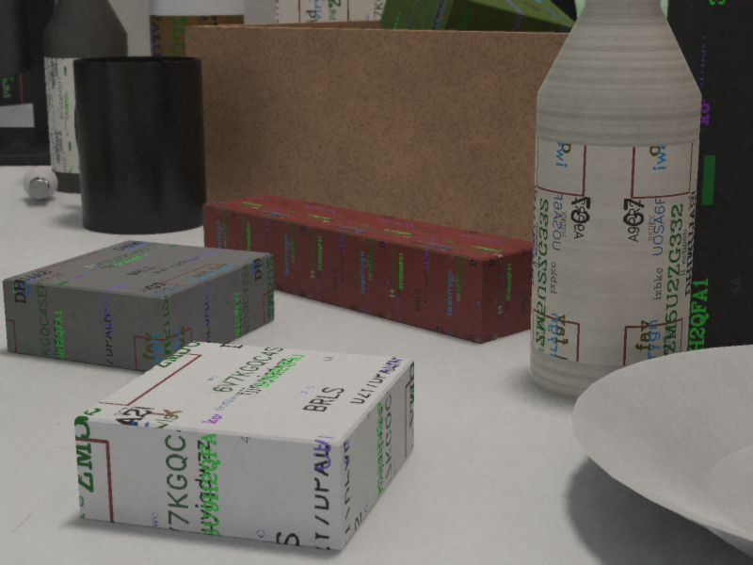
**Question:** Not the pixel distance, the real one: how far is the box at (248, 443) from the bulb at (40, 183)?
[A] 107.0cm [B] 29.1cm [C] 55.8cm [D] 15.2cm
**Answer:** [C]

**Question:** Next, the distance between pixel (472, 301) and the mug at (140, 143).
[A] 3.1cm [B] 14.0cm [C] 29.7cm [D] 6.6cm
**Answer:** [C]

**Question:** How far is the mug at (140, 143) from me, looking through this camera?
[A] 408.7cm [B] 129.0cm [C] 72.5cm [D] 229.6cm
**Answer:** [C]

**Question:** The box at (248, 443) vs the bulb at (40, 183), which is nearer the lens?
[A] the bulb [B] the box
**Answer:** [B]

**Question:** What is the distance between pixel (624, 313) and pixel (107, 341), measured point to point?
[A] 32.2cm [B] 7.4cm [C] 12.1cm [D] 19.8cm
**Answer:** [D]

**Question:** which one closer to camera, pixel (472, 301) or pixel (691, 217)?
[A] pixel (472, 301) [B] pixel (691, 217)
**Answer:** [B]

